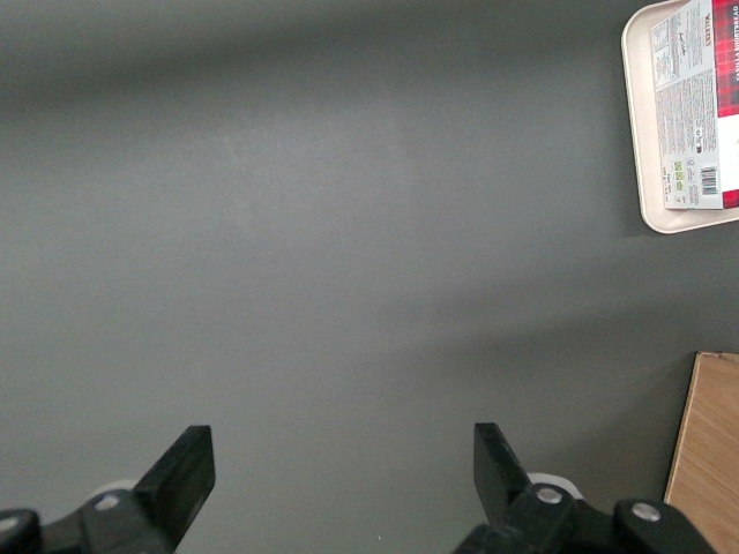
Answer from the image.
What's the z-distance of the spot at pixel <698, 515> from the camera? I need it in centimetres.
The spot at pixel <698, 515> sits about 54.4 cm away.
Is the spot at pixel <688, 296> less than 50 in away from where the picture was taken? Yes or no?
Yes
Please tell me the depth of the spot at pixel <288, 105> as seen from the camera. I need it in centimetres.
About 52.9 cm.
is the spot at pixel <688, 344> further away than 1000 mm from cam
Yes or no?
No
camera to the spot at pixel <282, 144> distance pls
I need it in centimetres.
The depth is 53.7 cm.
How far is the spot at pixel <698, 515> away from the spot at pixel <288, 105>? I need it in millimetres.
Close to 700 mm.
